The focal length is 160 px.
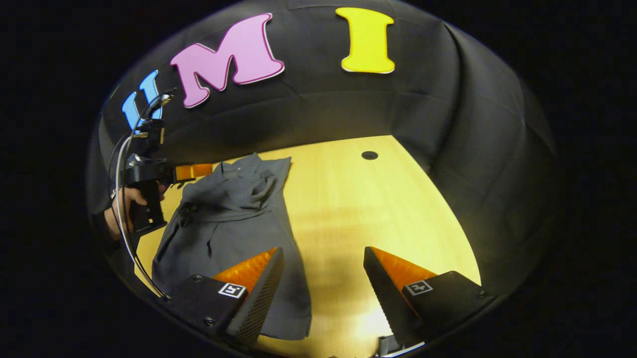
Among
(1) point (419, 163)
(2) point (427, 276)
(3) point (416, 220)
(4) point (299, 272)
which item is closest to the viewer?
(2) point (427, 276)

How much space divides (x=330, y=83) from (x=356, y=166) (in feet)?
0.96

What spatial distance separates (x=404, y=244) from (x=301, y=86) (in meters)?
0.51

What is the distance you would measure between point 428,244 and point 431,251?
18 mm

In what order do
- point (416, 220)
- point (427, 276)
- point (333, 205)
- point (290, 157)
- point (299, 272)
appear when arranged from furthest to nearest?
point (290, 157) > point (333, 205) > point (416, 220) > point (299, 272) > point (427, 276)

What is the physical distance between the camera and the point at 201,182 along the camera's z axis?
0.52 m

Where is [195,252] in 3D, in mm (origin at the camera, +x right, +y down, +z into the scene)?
(-320, 203, 281)

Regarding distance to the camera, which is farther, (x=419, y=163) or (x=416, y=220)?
(x=419, y=163)

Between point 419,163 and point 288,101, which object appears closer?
point 288,101

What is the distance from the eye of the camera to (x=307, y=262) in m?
0.26

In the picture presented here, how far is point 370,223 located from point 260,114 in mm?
476

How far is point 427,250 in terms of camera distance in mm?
227

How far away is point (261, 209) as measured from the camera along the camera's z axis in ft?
1.20

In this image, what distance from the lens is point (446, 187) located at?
49.1cm

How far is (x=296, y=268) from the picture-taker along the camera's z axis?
0.25m

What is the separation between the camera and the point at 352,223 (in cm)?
31.7

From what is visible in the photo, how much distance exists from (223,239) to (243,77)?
0.49 meters

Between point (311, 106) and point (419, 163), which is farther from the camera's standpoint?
point (419, 163)

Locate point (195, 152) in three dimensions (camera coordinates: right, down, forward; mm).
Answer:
(-556, -153, 543)

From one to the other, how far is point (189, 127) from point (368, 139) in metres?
0.69

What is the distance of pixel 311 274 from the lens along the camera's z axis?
9.51 inches

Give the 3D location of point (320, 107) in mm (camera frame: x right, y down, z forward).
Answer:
(3, -270, 452)

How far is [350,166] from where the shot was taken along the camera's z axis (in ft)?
1.52
